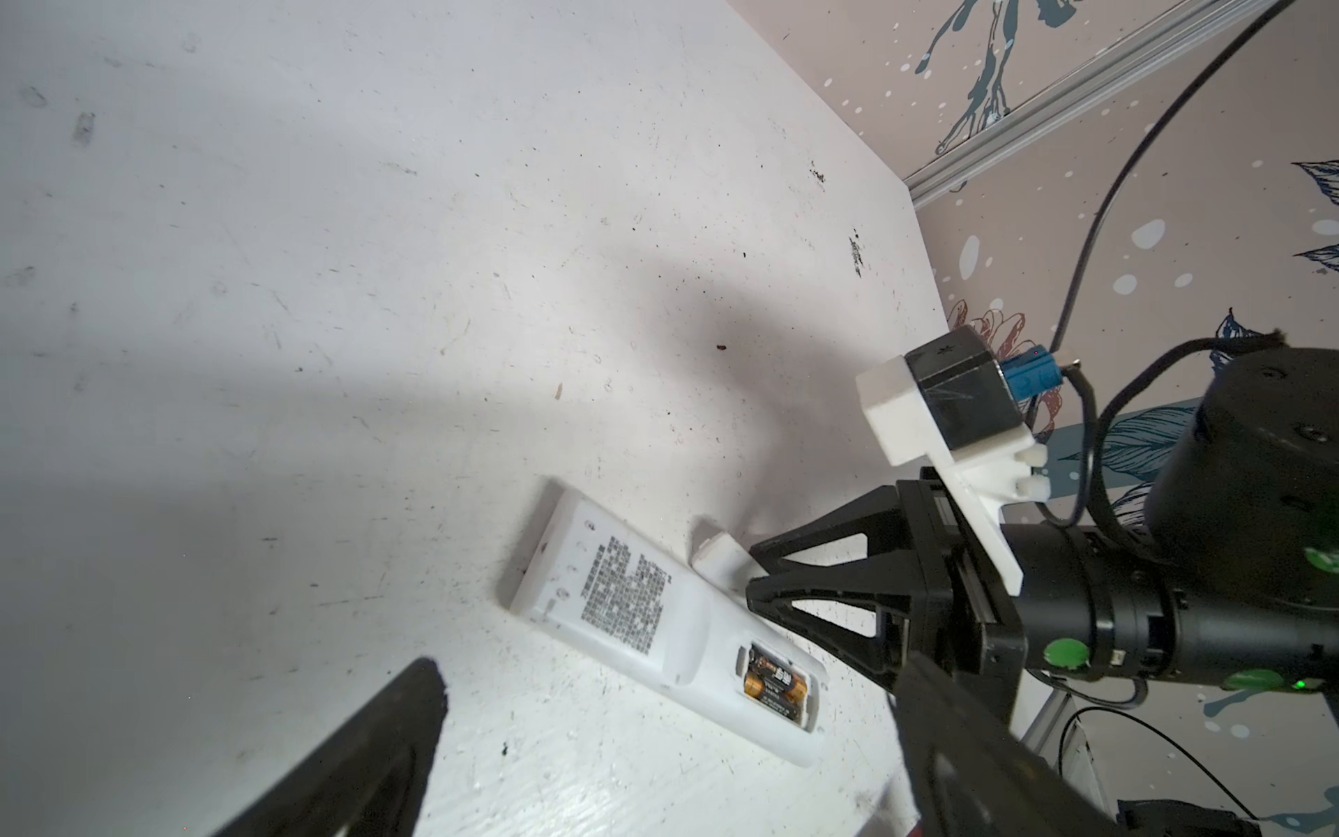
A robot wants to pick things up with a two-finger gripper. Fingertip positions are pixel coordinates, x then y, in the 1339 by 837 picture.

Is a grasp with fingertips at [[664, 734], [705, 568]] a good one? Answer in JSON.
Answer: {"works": true}

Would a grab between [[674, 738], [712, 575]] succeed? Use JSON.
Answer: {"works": true}

